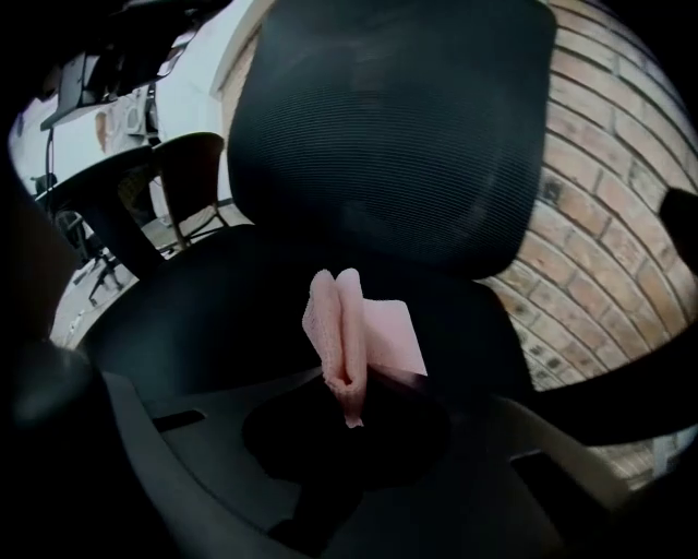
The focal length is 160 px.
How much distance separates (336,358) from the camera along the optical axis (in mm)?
93

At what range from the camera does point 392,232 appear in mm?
199

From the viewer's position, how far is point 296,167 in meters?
0.177

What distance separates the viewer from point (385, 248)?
21.6cm

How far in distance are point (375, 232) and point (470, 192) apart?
0.400 feet

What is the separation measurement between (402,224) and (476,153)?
11.7 centimetres

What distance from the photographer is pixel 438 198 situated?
159mm

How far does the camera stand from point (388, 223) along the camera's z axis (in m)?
0.193

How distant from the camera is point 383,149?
14.6 cm

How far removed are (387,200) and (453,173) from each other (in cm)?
7.9

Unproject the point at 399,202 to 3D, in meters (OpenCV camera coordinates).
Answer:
(0.054, -0.089, 0.174)

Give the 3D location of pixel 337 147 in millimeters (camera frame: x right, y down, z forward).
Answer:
(-18, -149, 155)

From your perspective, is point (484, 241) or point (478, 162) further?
point (484, 241)

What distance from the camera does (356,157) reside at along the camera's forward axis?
0.157 metres

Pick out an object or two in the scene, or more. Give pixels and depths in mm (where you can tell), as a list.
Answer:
- backrest (382, 119)
- cloth (352, 334): 100 mm
- seat (207, 318)

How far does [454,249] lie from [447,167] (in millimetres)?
98
